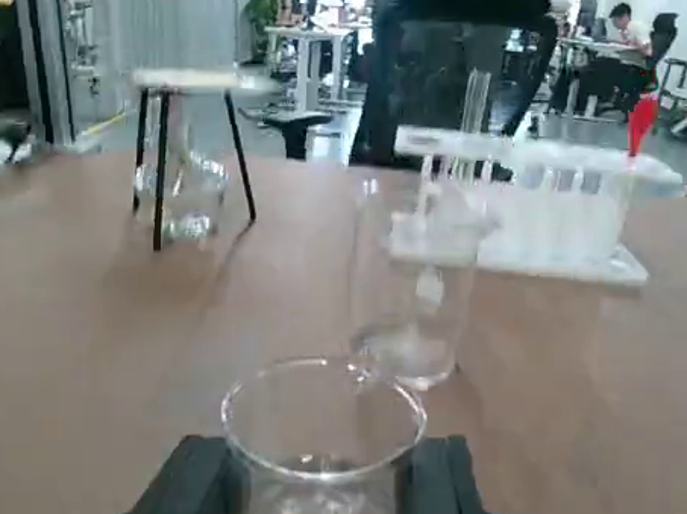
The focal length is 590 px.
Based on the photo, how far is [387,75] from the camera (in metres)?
1.548

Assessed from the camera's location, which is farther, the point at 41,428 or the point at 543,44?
the point at 543,44

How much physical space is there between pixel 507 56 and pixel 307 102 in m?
3.859

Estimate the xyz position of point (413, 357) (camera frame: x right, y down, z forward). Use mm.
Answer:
(39, 56, 324)

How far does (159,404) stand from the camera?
0.299 meters

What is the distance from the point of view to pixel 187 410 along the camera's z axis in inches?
11.63

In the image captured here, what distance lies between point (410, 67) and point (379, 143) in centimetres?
20.5

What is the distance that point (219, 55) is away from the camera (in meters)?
5.306

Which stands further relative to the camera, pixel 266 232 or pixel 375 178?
pixel 375 178

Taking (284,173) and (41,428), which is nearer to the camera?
(41,428)

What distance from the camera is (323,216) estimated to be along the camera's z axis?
585 millimetres

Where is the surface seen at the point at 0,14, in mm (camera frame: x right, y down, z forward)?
(-2194, -1556, 3843)

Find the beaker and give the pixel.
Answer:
(320,475)

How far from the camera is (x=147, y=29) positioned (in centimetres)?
458.4

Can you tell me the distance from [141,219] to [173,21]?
4.739 m

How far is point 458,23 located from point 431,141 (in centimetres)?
109.4

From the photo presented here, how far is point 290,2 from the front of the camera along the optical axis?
16.918ft

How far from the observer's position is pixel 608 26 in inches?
227.15
